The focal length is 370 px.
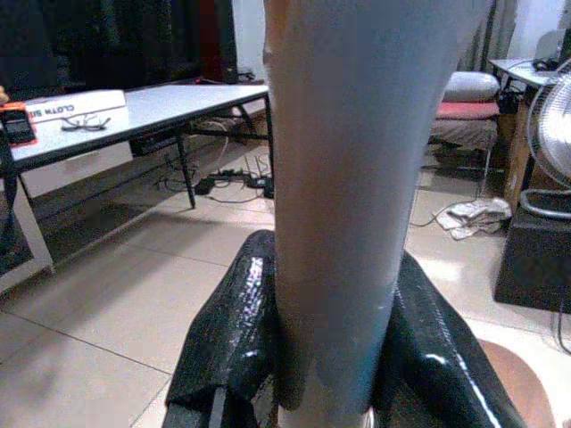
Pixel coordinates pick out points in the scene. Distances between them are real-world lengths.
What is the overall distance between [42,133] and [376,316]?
1085 mm

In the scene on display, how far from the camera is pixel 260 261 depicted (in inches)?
2.76

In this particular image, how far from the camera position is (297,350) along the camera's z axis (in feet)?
0.200

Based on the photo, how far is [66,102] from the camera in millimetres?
1092

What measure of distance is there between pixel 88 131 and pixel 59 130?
0.300 feet

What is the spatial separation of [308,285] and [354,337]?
0.037ft

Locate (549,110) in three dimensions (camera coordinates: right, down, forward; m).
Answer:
(0.727, -0.295, 1.007)

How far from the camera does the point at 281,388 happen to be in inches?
2.60

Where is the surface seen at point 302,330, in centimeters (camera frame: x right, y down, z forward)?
(0.2, 1.9, 5.9)

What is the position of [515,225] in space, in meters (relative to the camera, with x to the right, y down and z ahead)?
(0.648, 0.028, 1.034)

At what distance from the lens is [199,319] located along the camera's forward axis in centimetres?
7.3

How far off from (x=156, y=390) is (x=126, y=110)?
33.38 inches

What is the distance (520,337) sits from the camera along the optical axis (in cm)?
100.9

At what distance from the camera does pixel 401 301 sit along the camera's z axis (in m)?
0.070

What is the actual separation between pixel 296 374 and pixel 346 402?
0.040 ft

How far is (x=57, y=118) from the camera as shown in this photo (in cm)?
105.4

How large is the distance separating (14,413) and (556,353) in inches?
55.52

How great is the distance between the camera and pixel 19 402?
3.128ft
